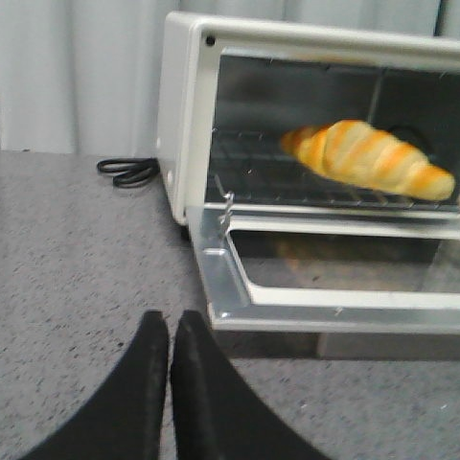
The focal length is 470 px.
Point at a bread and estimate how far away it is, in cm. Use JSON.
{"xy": [349, 152], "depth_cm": 40.9}
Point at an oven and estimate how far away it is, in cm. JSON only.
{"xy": [372, 253], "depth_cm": 45.8}
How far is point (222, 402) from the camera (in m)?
0.074
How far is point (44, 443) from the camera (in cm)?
6.3
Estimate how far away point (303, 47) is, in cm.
37.6
